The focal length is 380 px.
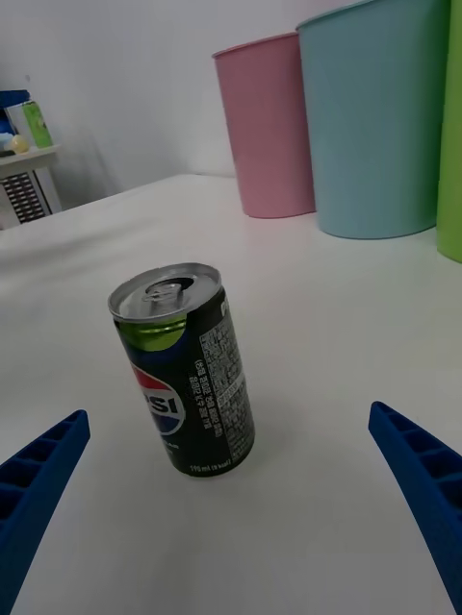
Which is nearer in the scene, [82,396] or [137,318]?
[137,318]

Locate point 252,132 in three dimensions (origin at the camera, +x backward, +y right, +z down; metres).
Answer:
(-0.510, 0.035, -0.242)

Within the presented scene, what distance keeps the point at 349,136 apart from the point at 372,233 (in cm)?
10.8

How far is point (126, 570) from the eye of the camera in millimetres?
166

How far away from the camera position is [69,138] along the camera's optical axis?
1739 mm

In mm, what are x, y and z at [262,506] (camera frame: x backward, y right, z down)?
(-180, 17, 94)

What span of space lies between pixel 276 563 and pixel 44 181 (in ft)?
9.278

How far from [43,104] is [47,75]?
0.258m

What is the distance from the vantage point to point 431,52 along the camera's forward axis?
1.102 feet

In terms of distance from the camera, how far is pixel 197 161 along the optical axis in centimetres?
96.9

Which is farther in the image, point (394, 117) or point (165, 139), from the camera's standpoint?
point (165, 139)

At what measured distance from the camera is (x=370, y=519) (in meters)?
0.166

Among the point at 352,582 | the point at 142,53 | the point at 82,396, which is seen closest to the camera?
the point at 352,582

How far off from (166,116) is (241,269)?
2.457 feet

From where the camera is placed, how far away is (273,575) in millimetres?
154

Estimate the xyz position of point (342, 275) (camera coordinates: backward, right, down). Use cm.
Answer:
(-37.3, 11.3, -3.5)

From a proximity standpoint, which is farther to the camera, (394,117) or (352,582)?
(394,117)

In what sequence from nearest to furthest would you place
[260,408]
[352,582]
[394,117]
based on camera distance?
1. [352,582]
2. [260,408]
3. [394,117]

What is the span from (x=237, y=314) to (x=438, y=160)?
0.887 ft

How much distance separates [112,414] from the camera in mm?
257

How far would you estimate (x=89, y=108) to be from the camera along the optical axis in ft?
4.513

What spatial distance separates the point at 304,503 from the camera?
0.179 metres

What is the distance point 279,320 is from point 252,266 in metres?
0.122
